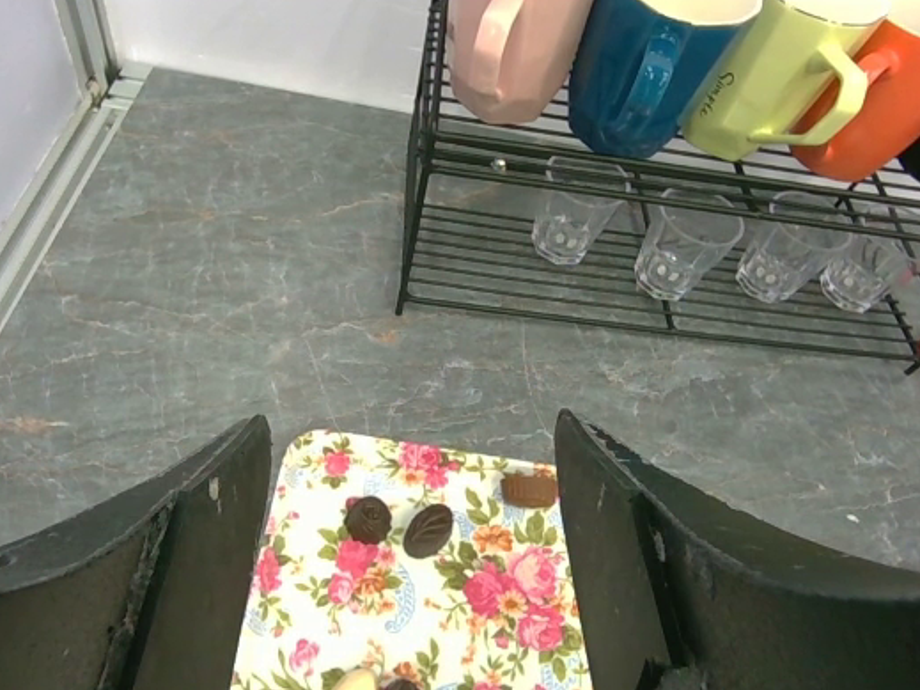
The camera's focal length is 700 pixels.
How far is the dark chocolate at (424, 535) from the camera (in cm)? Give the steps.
Physical size ≈ 3.5 cm
Edges: (407, 553), (449, 512)
Size in the image = √((449 - 407)² + (553 - 512)²) = 59 px
Depth = focal length · physical size / size in the image = 700 · 3.5 / 59 = 41.5 cm
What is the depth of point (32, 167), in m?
0.602
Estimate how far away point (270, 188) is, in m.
0.581
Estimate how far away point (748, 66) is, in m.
0.390
